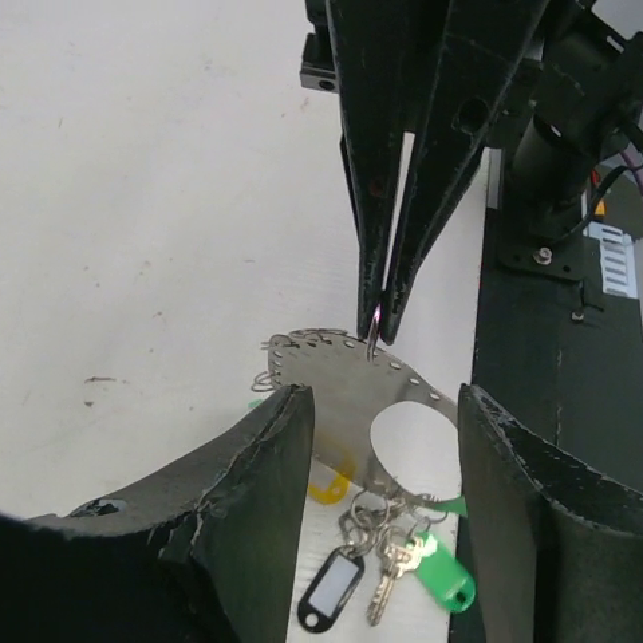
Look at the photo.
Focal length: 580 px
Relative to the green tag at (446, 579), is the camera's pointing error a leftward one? Yes.
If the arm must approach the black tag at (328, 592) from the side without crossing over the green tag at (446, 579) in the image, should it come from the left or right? Left.
